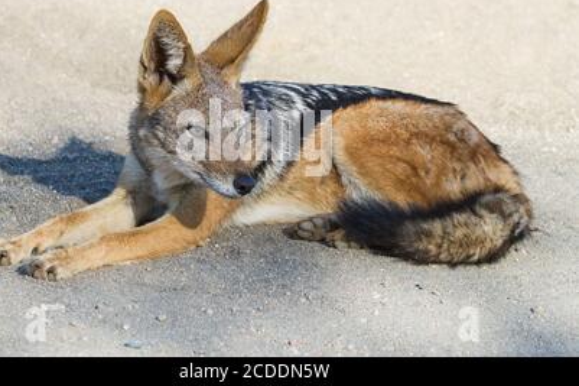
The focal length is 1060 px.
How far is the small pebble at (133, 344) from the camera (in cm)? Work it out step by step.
Edge pixels: (123, 344), (142, 344)
Real size ≈ 9.8 cm
Size in pixels = 142 − 123 = 19 px
Distance from the camera = focal length × real size / size in pixels = 1060 × 9.8 / 19 = 546.7 cm
